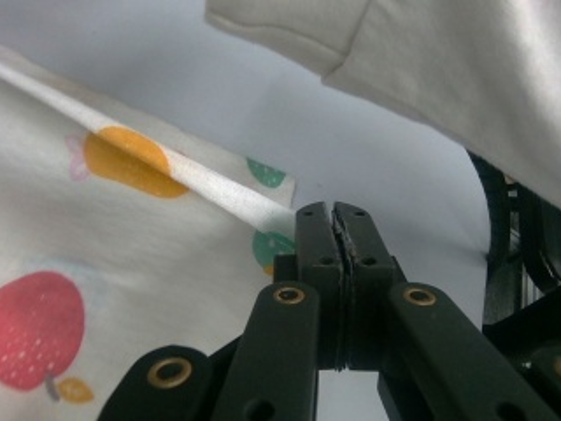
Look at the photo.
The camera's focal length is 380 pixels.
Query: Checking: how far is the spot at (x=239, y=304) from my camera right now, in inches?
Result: 6.2 in or so.
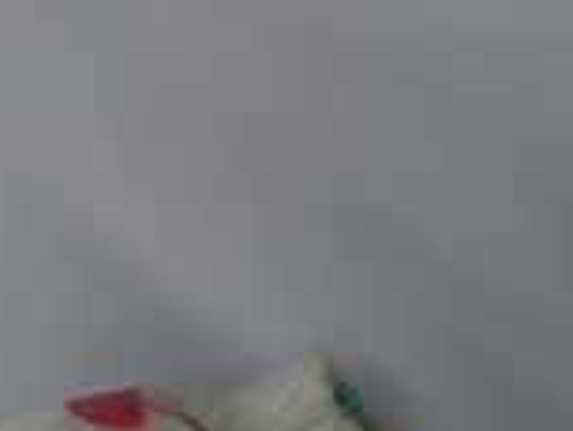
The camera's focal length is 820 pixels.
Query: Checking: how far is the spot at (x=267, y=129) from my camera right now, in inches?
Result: 6.3 in or so.
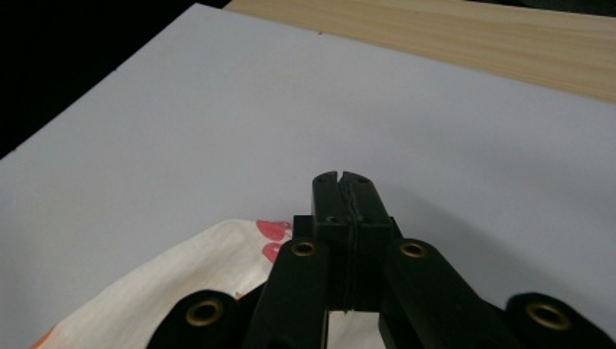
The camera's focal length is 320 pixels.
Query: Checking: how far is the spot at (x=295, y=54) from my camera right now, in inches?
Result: 10.2 in or so.
